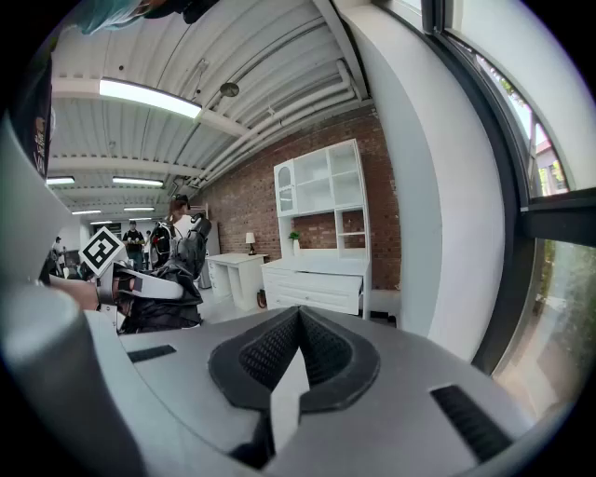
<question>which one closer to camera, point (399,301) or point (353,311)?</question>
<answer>Point (353,311) is closest.</answer>
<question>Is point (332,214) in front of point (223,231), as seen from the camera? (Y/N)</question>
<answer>Y</answer>
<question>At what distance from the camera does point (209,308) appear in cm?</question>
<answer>About 190 centimeters.</answer>
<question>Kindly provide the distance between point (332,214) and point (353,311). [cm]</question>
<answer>Around 117 centimeters, point to point.</answer>
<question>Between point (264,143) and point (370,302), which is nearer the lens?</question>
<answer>Point (370,302), it seems.</answer>
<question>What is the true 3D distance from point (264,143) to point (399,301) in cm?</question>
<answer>About 277 centimeters apart.</answer>
